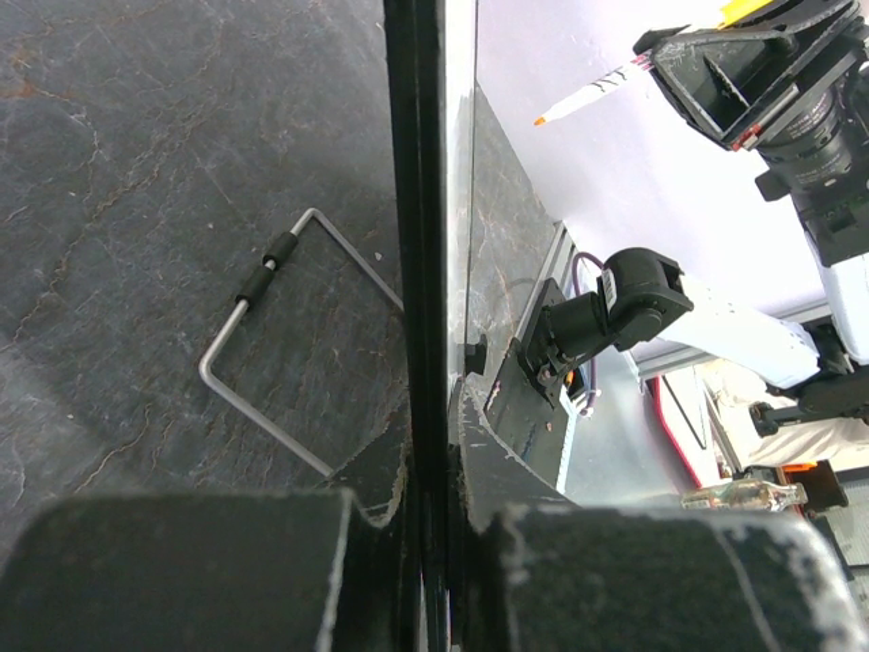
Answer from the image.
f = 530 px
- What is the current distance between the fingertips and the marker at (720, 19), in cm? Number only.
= 31.6
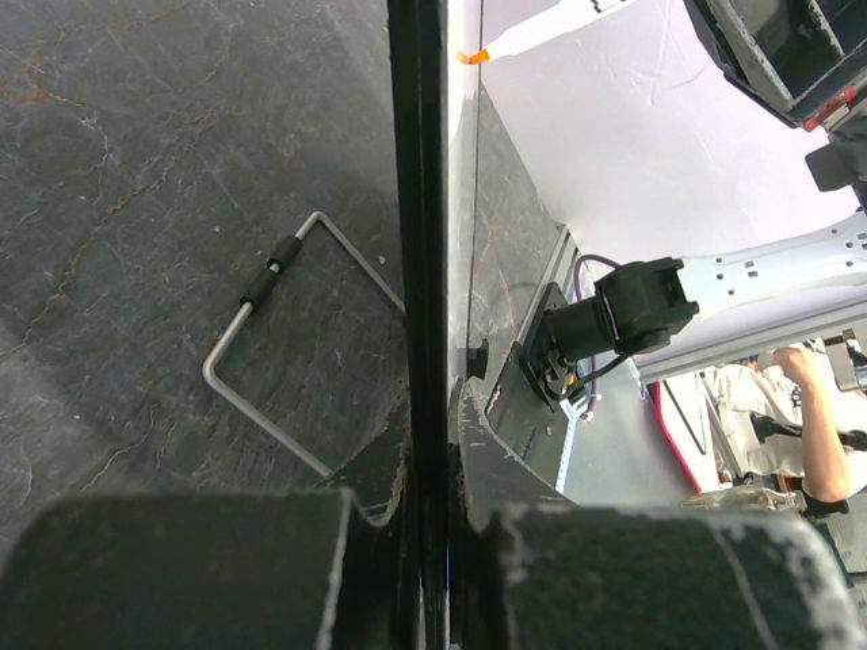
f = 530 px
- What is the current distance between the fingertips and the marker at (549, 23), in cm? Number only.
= 12.7
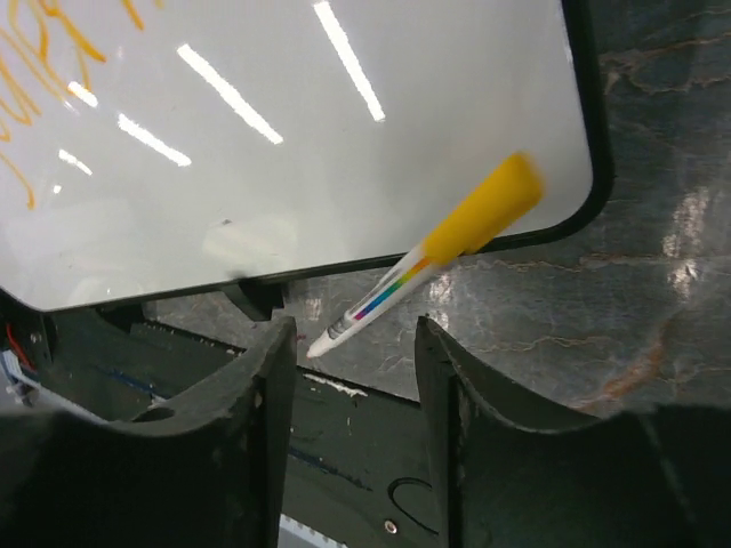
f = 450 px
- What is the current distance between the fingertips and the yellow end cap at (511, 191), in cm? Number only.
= 6.8
